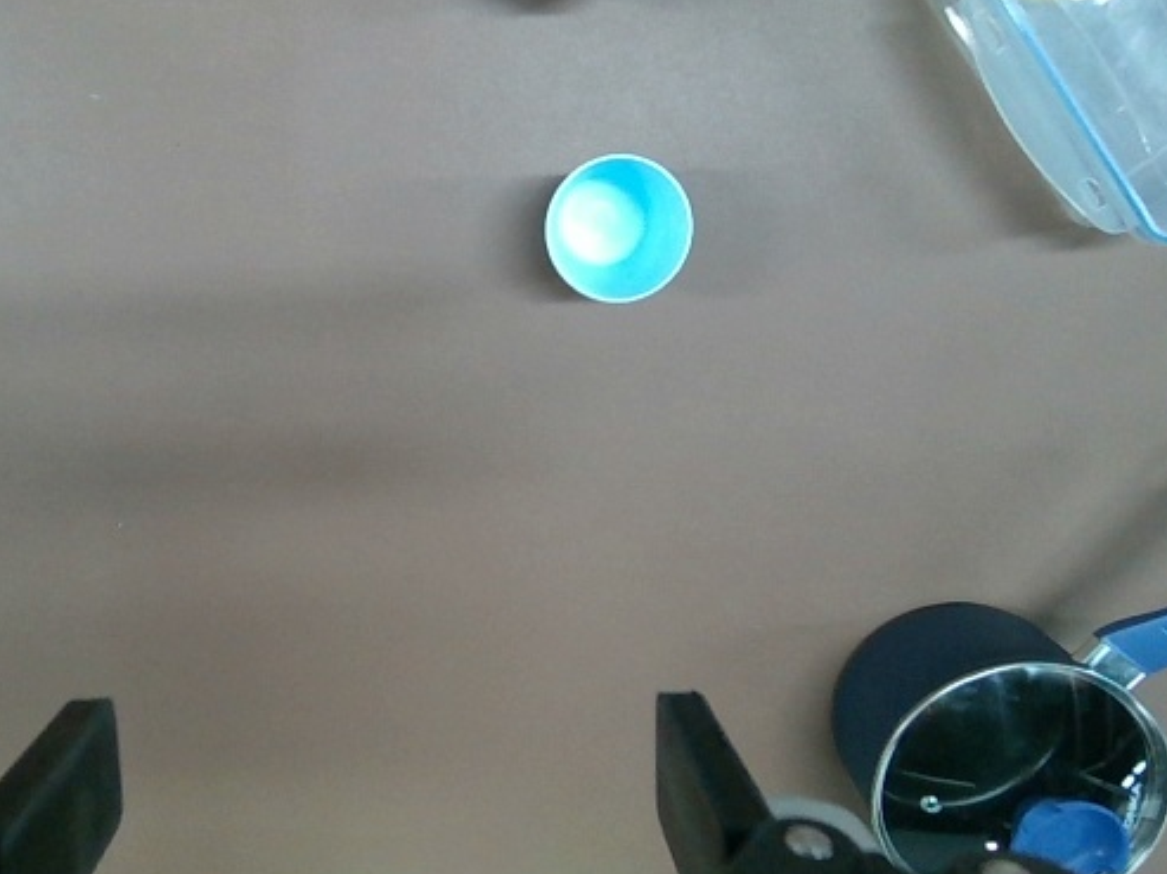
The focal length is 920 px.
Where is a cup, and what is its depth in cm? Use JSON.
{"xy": [621, 214], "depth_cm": 54.4}
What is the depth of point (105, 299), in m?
0.58
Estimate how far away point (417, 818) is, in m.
0.65
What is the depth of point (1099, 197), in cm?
49.2
